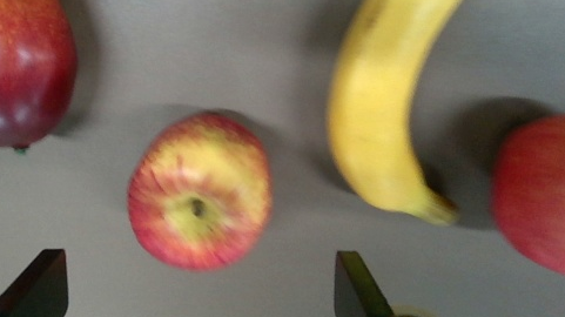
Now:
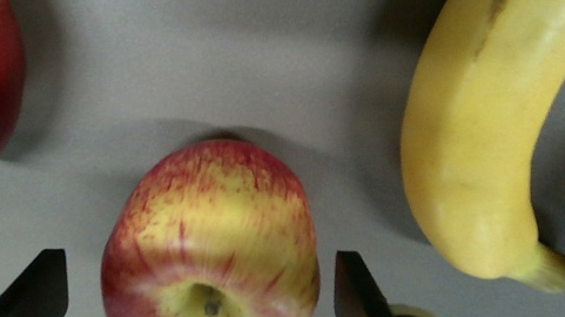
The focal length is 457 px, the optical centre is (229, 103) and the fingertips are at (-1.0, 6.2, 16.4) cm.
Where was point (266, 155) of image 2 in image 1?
[235, 123]
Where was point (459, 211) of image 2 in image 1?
[361, 157]
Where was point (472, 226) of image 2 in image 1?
[371, 167]
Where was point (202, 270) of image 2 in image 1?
[192, 185]
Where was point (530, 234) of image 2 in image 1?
[414, 176]
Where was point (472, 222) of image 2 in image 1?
[371, 165]
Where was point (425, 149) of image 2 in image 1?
[336, 116]
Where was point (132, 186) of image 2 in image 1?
[146, 145]
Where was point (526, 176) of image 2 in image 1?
[405, 134]
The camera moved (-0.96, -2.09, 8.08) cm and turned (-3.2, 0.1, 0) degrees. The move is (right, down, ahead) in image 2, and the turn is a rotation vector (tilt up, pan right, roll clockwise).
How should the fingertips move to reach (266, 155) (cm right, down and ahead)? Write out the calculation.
In image 1: (235, 123)
Lens distortion: small
With the camera's turn undone = (235, 123) rotated by (3.2, -0.1, 0) degrees = (234, 97)
Parallax in y = 97 - 155 = -58 px
Pixels from centre = 97 - 103 = -6 px
Depth = (focal length * move down - pixels from centre * move ahead) / parallax = (457 * (-2.09) - (-6) * 8.08) / (-58) = (-955.13 - (-48.48)) / (-58) = -906.65 / (-58) = 15.6 cm
Right of the camera = (x - centre x) * depth / focal length = (266 - 229) * 15.6 / 457 = 1.3 cm
Down from the camera = (y - centre y) * depth / focal length = (155 - 103) * 15.6 / 457 = 1.8 cm
Offset = (right, down, depth) - fingertips = (1.3, 1.8, 15.6) - (-1.0, 6.2, 16.4) = (2.3, -4.4, -0.8) cm
Between the fingers? no
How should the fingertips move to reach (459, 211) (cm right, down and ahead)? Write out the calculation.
In image 1: (361, 157)
Lens distortion: small
With the camera's turn undone = (361, 157) rotated by (3.2, -0.1, 0) degrees = (359, 131)
Parallax in x = 359 - 459 = -100 px
Pixels from centre = 359 - 229 = 130 px
Depth = (focal length * move right - pixels from centre * move ahead) / parallax = (457 * (-0.96) - 130 * 8.08) / (-100) = (-438.72 - 1050.4) / (-100) = -1489.12 / (-100) = 14.9 cm
Right of the camera = (x - centre x) * depth / focal length = (459 - 229) * 14.9 / 457 = 7.5 cm
Down from the camera = (y - centre y) * depth / focal length = (211 - 103) * 14.9 / 457 = 3.5 cm
Offset = (right, down, depth) - fingertips = (7.5, 3.5, 14.9) - (-1.0, 6.2, 16.4) = (8.5, -2.7, -1.5) cm
Between the fingers? no
